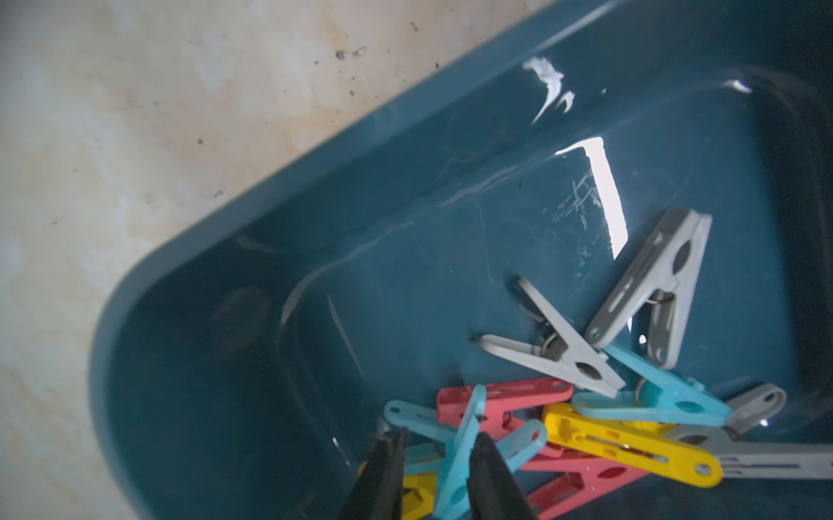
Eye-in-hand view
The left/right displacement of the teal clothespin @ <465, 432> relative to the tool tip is 1.4 centimeters to the right.
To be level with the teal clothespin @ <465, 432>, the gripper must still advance 0.7 centimeters.
